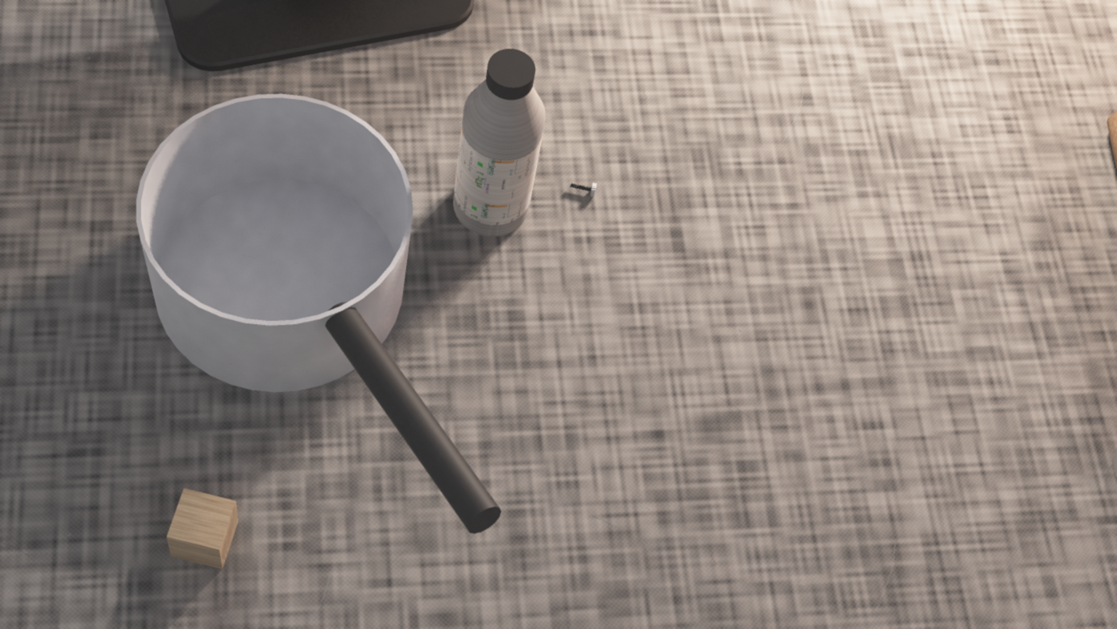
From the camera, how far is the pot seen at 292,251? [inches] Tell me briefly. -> It's roughly 45.7 inches from the lens.
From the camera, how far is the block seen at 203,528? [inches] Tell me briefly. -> It's roughly 40.5 inches from the lens.
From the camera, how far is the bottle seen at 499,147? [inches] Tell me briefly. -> It's roughly 43.1 inches from the lens.
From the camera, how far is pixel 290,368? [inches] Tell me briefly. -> It's roughly 42.7 inches from the lens.
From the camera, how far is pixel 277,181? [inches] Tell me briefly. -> It's roughly 46.7 inches from the lens.
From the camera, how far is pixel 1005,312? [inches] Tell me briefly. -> It's roughly 47.6 inches from the lens.
